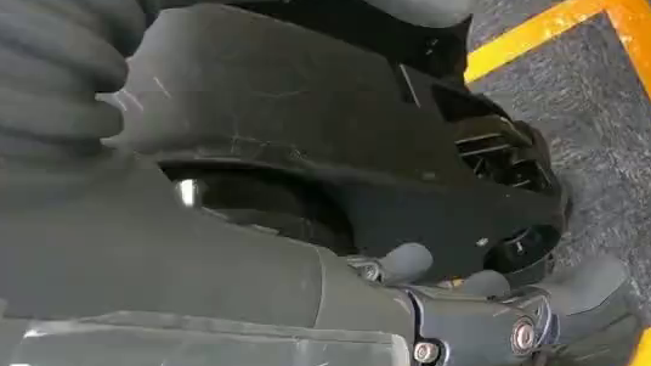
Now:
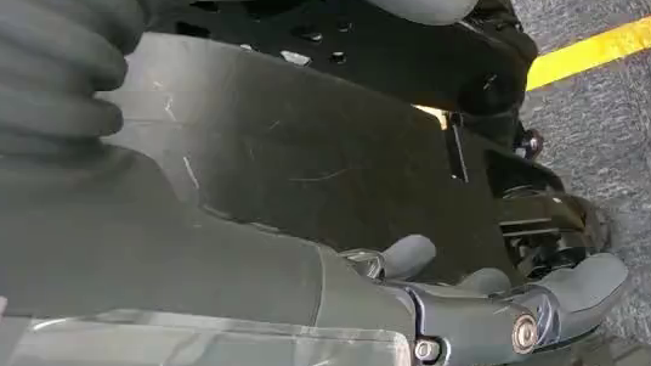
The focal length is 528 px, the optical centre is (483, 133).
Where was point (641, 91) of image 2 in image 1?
[580, 63]
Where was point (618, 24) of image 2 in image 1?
[550, 5]
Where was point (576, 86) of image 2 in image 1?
[519, 68]
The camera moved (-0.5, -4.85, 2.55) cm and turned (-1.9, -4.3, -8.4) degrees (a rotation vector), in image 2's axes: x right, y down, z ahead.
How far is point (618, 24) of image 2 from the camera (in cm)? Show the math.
Match in image 1: (550, 5)
Lens distortion: small
Without the rotation = (550, 5) rotated by (1.9, 4.3, 8.4) degrees = (611, -1)
Disparity in y = -1 - 24 = -25 px
Pixels from centre = -1 - 133 = -134 px
Depth = (focal length · move down - pixels from centre · move ahead) / disparity = (528 · (-4.85) - (-134) · 2.55) / (-25) = (-2560.8 - (-341.7)) / (-25) = -2219.1 / (-25) = 88.8 cm
